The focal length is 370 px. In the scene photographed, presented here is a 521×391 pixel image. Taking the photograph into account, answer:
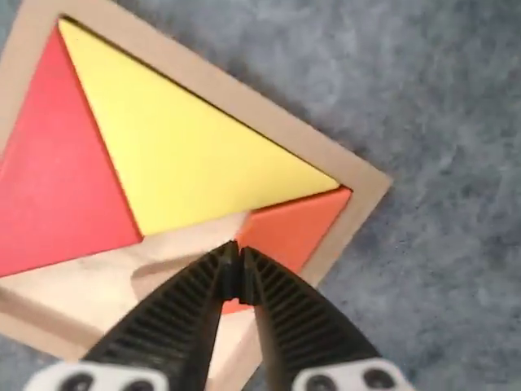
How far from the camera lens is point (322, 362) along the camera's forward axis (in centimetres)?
8.0

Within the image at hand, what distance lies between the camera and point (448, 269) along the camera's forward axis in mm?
144

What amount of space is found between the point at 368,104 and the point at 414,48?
0.072 feet

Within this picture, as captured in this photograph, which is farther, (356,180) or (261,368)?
(261,368)

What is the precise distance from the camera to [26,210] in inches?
4.65

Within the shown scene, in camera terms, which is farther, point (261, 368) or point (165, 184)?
point (261, 368)

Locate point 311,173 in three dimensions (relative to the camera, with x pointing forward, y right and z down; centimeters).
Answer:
(12.0, 1.4, -0.7)

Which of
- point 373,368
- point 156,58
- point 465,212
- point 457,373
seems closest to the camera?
point 373,368

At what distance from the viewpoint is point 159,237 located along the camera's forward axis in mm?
130

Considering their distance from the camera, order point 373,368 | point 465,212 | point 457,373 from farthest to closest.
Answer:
point 457,373 → point 465,212 → point 373,368

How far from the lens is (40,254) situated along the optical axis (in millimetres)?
123

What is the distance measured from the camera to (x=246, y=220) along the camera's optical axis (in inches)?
4.99

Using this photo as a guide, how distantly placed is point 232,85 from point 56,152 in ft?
0.190

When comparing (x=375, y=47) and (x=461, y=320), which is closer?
(x=375, y=47)

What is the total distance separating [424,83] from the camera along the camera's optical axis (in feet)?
0.400

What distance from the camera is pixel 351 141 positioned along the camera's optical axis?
0.415 feet

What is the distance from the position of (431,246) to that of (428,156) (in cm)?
3.6

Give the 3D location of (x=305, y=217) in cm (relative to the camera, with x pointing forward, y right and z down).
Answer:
(12.5, 1.3, 0.7)

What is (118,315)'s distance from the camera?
0.139m

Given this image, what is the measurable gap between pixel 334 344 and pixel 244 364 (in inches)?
2.88

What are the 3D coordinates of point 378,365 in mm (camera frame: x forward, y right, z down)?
(75, 22, 35)

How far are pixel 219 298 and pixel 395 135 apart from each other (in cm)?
8.0

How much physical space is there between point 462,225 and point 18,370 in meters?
0.184
